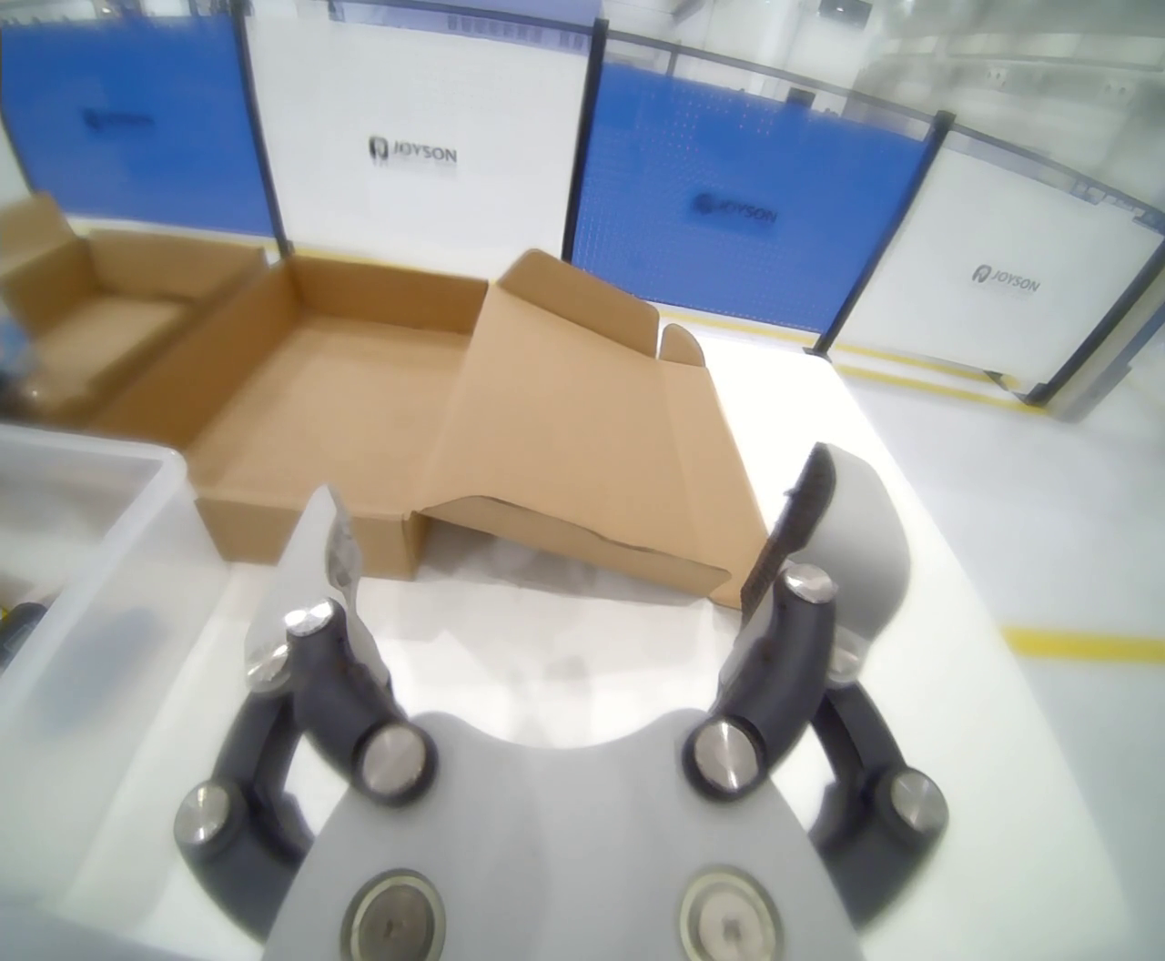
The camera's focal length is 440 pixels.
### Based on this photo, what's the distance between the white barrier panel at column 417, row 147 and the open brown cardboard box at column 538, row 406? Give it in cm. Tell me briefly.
Around 222.6 cm.

